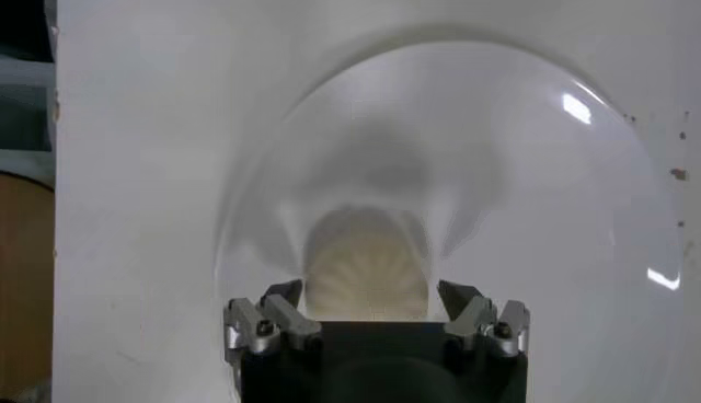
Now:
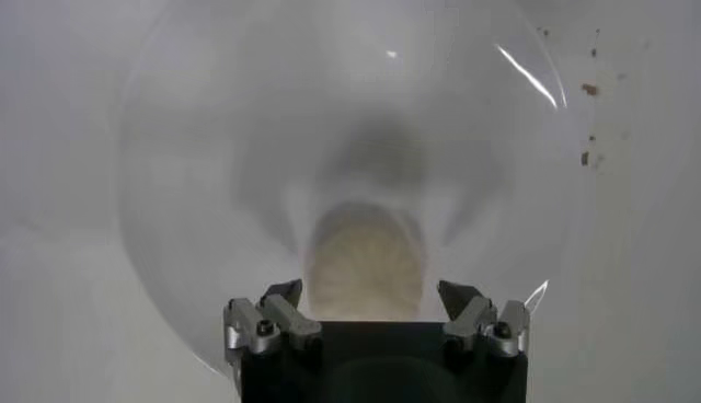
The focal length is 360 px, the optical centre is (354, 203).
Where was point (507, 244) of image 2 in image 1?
[599, 341]
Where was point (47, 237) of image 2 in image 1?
[145, 366]
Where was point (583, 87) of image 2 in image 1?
[671, 171]
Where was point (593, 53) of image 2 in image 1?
[681, 136]
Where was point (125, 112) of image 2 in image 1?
[223, 248]
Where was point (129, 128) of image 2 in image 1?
[228, 263]
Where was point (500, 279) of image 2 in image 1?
[592, 377]
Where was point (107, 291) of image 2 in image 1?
out of view
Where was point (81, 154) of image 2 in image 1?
[174, 281]
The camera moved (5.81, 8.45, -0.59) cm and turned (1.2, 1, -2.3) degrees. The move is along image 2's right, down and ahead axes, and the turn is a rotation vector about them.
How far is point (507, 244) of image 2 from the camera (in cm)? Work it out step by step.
In image 1: (599, 341)
Lens distortion: small
Without the rotation = (599, 341) rotated by (-1.2, -1, 2.3) degrees = (586, 358)
Disparity in y = 358 − 244 = 114 px
Pixels from centre = 358 − 203 = 155 px
Depth = (focal length × move down − pixels from centre × move ahead) / disparity = (360 × 8.45 − 155 × (-0.59)) / 114 = (3042 − (-91.45)) / 114 = 3133.45 / 114 = 27.5 cm
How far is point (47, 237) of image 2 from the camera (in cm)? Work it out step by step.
In image 1: (145, 366)
Lens distortion: small
Without the rotation = (145, 366) rotated by (-1.2, -1, 2.3) degrees = (128, 368)
Disparity in y = 368 − 237 = 131 px
Pixels from centre = 368 − 203 = 165 px
Depth = (focal length × move down − pixels from centre × move ahead) / disparity = (360 × 8.45 − 165 × (-0.59)) / 131 = (3042 − (-97.35)) / 131 = 3139.35 / 131 = 24.0 cm
